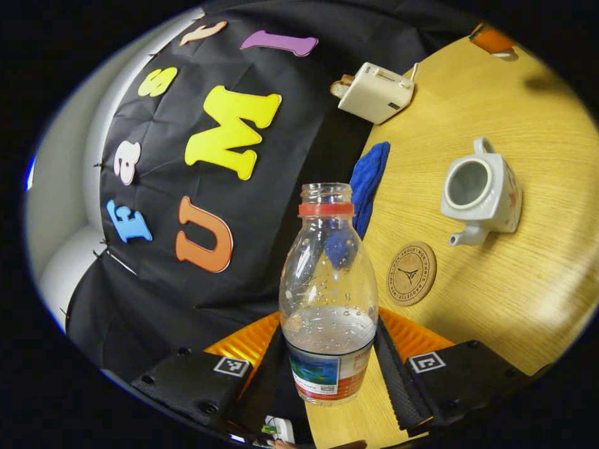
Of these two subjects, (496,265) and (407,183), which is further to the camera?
(407,183)

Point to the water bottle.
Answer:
[327,293]

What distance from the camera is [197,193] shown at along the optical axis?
659 mm

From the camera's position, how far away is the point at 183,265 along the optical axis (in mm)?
726

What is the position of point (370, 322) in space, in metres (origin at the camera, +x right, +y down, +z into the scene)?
(0.039, 0.064, 0.096)

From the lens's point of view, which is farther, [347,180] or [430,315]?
[347,180]

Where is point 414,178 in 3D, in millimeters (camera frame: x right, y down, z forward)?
(198, -95, 298)

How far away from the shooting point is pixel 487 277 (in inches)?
4.55

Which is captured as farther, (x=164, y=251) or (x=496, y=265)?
(x=164, y=251)

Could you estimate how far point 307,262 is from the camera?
0.099m

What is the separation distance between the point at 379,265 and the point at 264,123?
0.570 metres

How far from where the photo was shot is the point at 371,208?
41.9 centimetres

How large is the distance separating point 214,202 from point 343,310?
67.0cm

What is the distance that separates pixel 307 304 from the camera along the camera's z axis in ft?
0.316

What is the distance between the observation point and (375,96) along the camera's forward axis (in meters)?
0.354

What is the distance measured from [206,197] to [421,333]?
729mm

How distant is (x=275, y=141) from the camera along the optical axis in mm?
578

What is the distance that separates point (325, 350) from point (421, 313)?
165mm
